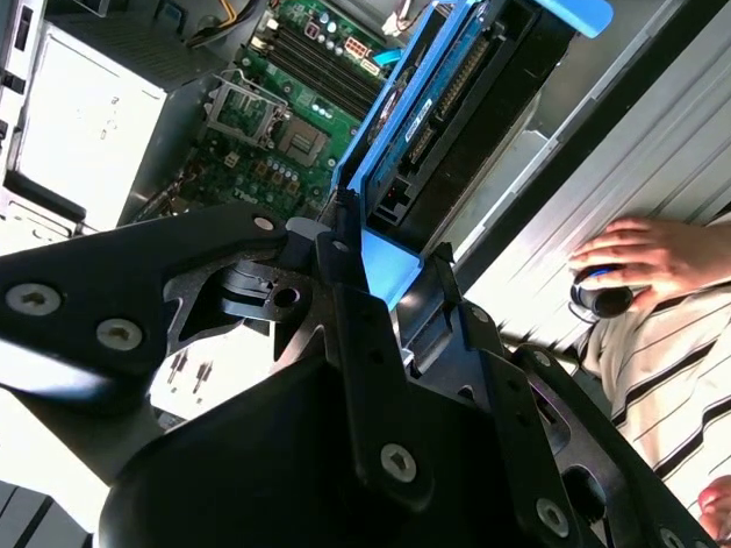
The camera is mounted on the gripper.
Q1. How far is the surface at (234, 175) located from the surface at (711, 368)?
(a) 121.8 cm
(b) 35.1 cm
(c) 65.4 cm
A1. (c) 65.4 cm

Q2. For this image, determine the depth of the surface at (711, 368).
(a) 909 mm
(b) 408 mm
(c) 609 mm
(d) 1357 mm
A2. (c) 609 mm

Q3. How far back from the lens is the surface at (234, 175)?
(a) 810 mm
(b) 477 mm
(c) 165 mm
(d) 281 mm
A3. (b) 477 mm

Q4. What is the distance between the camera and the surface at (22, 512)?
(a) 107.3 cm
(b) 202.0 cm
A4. (a) 107.3 cm

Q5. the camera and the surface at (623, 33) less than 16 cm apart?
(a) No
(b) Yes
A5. (a) No

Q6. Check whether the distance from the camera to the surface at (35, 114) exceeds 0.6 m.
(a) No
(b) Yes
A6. (a) No

